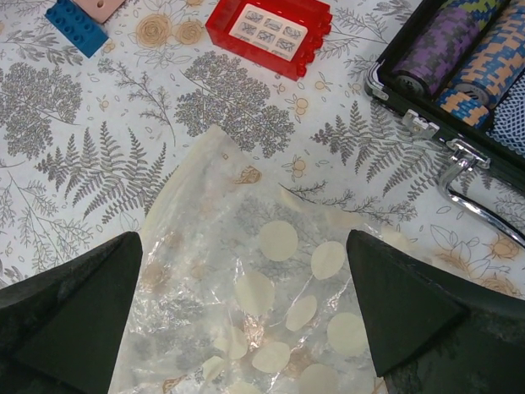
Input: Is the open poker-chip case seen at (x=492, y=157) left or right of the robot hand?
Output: right
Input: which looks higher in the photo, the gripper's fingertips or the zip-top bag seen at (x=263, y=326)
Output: the gripper's fingertips
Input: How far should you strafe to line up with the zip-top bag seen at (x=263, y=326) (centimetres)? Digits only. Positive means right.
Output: 1.3
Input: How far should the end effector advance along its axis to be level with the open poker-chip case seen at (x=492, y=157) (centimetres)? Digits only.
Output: 11.6
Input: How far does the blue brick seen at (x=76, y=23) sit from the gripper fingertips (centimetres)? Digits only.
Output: 34.9
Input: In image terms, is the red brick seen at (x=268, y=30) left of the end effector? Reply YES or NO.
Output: NO
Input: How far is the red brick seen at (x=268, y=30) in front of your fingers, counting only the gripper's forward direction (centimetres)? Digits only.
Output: 27.5
